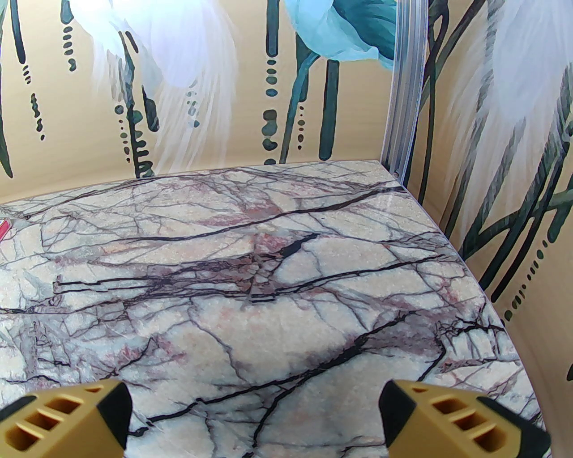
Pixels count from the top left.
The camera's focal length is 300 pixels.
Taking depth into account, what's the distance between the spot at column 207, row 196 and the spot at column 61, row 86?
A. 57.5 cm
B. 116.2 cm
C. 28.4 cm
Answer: C
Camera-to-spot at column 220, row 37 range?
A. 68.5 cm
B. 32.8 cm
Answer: B
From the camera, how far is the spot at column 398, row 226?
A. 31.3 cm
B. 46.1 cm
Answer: A
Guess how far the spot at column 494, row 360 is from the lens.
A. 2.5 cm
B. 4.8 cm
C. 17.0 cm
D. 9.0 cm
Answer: C
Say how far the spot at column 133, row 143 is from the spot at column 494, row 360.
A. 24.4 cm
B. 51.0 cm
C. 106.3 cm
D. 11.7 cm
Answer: B
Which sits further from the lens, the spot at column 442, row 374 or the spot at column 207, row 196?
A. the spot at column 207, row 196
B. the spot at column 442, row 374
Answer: A
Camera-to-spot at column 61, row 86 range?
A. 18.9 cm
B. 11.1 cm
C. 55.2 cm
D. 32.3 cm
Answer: D
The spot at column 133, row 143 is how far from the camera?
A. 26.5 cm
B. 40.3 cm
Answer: B
